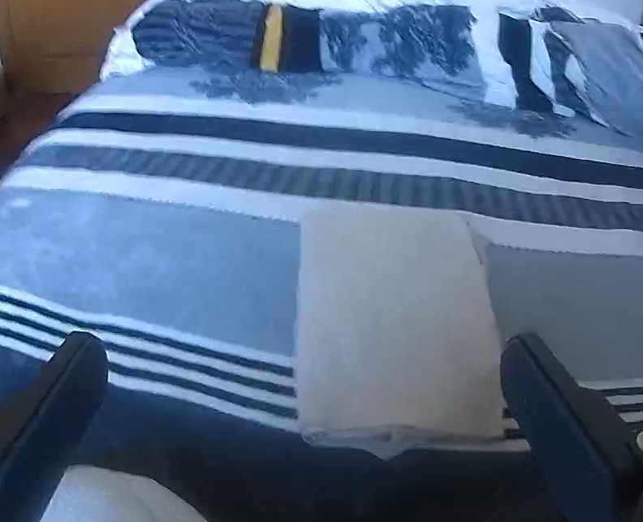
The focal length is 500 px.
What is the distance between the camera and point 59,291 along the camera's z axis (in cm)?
55.9

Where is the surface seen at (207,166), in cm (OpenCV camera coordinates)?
(-19.2, -15.7, 81.0)

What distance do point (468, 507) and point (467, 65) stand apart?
103.1 cm

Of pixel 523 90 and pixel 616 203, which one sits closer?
pixel 616 203

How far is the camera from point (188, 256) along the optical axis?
630 millimetres

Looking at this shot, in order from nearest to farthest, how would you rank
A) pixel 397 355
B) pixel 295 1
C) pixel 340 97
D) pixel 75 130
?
pixel 397 355
pixel 75 130
pixel 340 97
pixel 295 1

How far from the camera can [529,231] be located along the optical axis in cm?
70.9

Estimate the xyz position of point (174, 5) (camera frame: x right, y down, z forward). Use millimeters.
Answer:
(-392, -670, 1148)

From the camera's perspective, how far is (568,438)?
0.084 metres

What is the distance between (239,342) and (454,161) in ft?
1.769

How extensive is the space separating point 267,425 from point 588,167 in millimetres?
796

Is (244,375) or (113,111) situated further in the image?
(113,111)

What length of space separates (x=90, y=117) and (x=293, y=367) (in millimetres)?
785

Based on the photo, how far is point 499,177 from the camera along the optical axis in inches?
32.75

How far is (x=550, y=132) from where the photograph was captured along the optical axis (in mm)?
1002

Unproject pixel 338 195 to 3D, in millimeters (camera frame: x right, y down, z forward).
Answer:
(26, -101, 762)

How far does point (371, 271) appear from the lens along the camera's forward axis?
573 mm

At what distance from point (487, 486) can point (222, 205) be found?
52.4 cm

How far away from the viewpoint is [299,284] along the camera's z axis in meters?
0.560

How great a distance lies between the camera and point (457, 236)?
0.613 metres

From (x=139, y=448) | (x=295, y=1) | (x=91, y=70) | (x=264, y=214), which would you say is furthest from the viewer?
(x=91, y=70)

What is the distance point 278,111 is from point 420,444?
0.760 meters

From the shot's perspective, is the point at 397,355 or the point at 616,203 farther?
the point at 616,203
